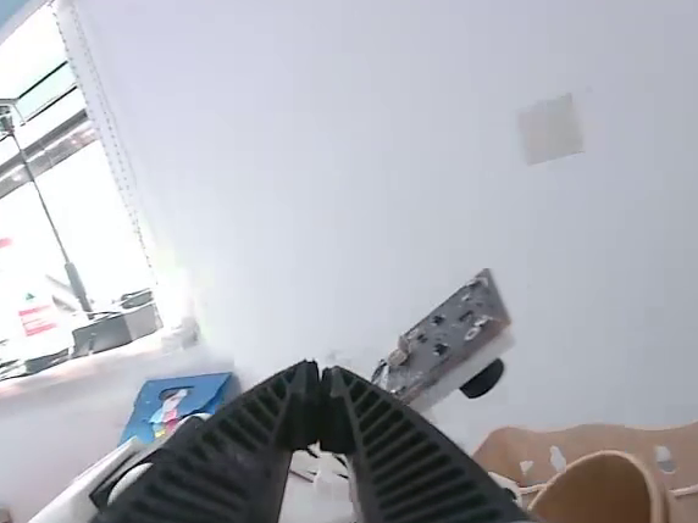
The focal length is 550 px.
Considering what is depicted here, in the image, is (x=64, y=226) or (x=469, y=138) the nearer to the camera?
(x=469, y=138)

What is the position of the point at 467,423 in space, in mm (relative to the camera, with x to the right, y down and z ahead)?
(143, 195, 657)

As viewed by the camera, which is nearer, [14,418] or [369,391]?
[369,391]

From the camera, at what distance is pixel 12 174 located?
1043mm

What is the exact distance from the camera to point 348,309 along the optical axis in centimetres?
69.4

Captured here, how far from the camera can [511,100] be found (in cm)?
55.9

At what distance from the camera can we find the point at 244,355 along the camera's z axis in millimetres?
786

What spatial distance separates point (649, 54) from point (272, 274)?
488 millimetres

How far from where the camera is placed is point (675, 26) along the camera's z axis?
486 millimetres

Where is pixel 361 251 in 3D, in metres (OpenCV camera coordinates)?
(0.016, -0.012, 0.668)

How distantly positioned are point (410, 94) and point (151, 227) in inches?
16.84

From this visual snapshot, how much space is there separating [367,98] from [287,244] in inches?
8.31

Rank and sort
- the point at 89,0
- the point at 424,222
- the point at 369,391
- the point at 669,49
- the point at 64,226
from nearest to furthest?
the point at 369,391
the point at 669,49
the point at 424,222
the point at 89,0
the point at 64,226

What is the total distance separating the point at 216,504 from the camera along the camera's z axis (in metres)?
0.083

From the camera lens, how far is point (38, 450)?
1.074 m

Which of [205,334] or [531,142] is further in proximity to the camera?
[205,334]

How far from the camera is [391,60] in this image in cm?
60.0

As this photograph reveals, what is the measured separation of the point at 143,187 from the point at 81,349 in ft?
1.236

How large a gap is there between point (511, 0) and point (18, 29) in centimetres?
74.4

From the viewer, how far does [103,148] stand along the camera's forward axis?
32.61 inches

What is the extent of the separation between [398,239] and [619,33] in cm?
30.0

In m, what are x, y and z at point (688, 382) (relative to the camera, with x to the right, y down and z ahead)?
(0.338, 0.120, 0.540)

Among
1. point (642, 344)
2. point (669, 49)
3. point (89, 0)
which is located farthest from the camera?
point (89, 0)
